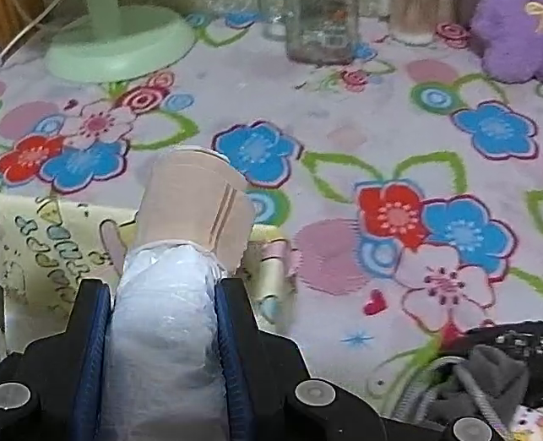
From this vantage point, how far off is pixel (321, 425)? Use cm. Number only.
Answer: 7.8
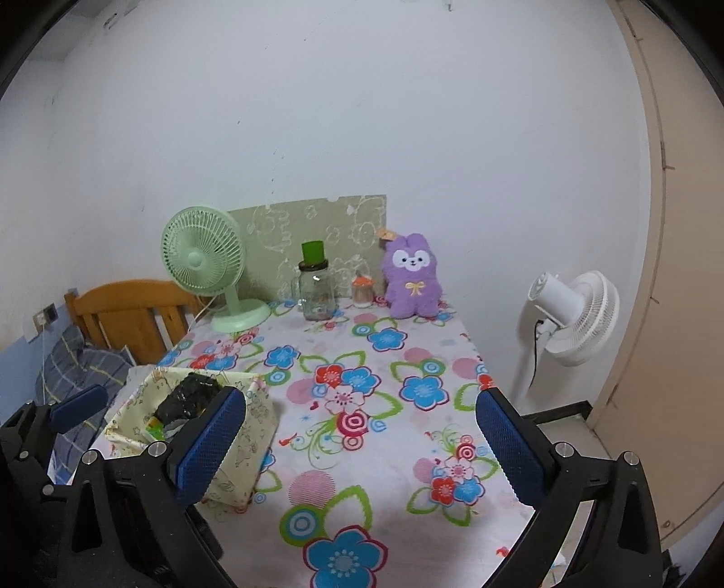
From this vantage point, how far off is pixel (276, 339)? Use cm. Number only.
Answer: 62.0
